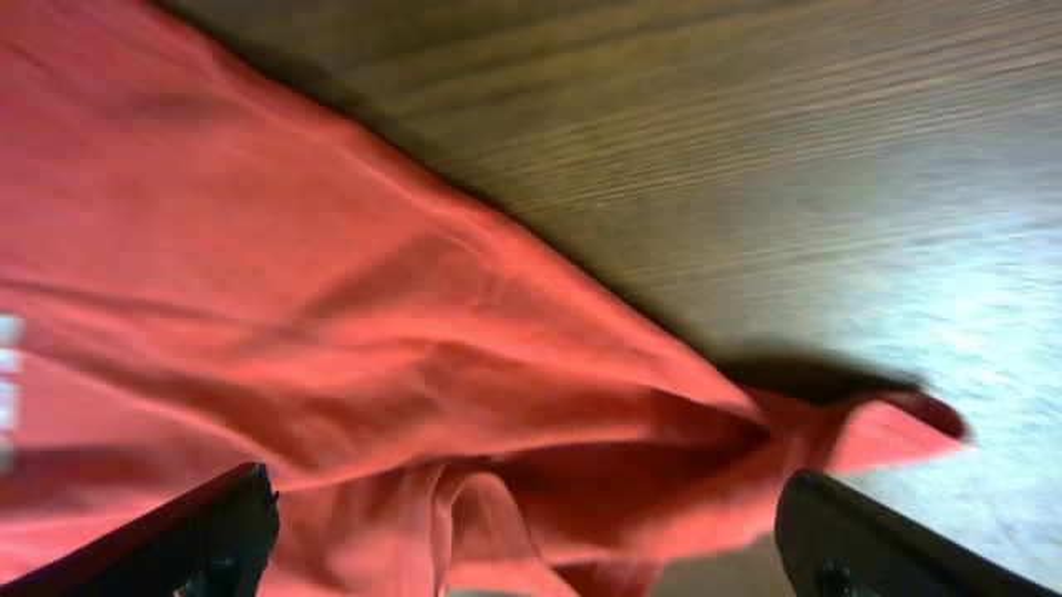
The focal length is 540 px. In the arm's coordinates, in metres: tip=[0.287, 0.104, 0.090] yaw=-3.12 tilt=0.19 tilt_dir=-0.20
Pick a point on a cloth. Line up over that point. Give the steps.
Cloth: pixel (277, 307)
Where the gripper would land: (580, 295)
Error right in the image ≈ -0.117 m
Error up in the image ≈ -0.015 m
Image right, in the arm's axes = (cos(yaw), sin(yaw)) = (cos(-3.12), sin(-3.12)) = (-1.000, -0.022)
Image up, in the arm's axes = (-sin(yaw), cos(yaw)) = (0.022, -1.000)
Move = error right × image right + error up × image up = -0.117 × (-1.000, -0.022) + (-0.015) × (0.022, -1.000) = (0.117, 0.018) m
New position = tip + move = (0.287, 0.104) + (0.117, 0.018) = (0.404, 0.122) m
Length of the move = √(0.117² + 0.018²) = 0.118 m
Lined up to begin with (within 0.02 m)? 0.118 ≥ 0.02, so no
